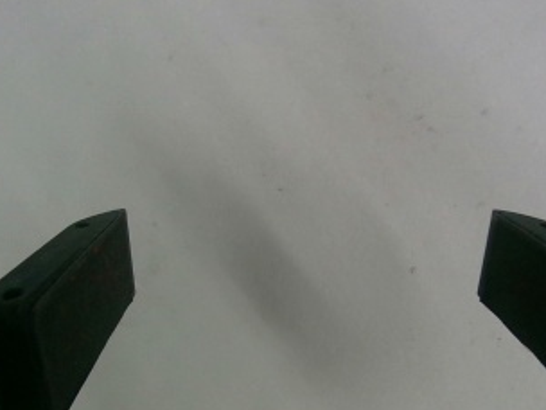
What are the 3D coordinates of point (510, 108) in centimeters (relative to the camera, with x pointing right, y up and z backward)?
(8.9, 3.6, -14.6)

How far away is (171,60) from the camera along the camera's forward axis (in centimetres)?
14.8

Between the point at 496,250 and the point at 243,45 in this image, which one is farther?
the point at 243,45

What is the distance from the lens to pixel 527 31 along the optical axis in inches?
5.71

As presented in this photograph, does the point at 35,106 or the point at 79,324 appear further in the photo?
the point at 35,106

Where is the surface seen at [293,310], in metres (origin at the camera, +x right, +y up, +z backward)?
(0.008, -0.041, -0.151)

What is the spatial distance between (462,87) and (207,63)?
97 millimetres

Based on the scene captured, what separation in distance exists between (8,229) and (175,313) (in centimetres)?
7.4

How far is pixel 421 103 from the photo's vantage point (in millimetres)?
147

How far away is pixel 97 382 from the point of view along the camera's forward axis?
0.154m

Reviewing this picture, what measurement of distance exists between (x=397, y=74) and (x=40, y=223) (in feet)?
0.491

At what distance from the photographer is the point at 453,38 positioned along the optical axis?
0.146 metres

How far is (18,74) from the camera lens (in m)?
0.150

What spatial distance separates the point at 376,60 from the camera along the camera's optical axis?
14.7 centimetres

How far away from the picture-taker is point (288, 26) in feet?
0.482

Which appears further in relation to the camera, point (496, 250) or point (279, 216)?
point (279, 216)

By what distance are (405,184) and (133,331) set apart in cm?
12.0

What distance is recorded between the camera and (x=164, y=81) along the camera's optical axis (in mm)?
149

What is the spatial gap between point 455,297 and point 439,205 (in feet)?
0.117

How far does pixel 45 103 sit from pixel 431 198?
0.153 metres

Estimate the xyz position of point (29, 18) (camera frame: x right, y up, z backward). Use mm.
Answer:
(-94, 72, -149)
